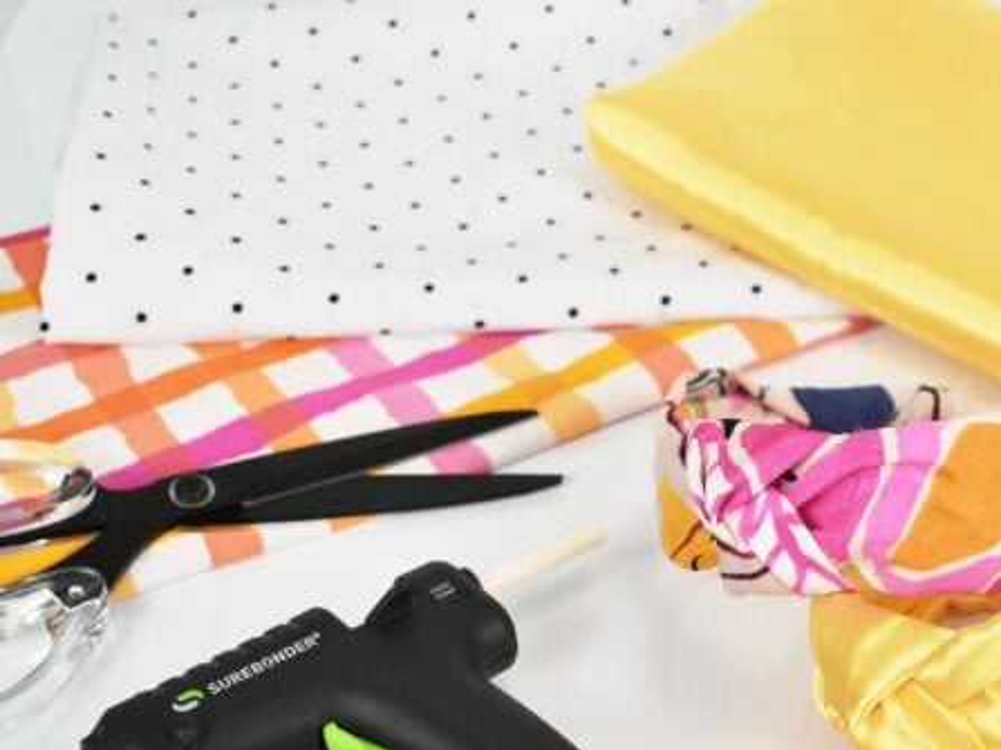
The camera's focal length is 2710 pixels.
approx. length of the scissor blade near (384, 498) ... 4.9 inches
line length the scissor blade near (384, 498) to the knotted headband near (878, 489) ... 7.5 inches
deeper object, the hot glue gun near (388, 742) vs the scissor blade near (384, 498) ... the scissor blade
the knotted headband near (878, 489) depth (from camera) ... 31.0 inches
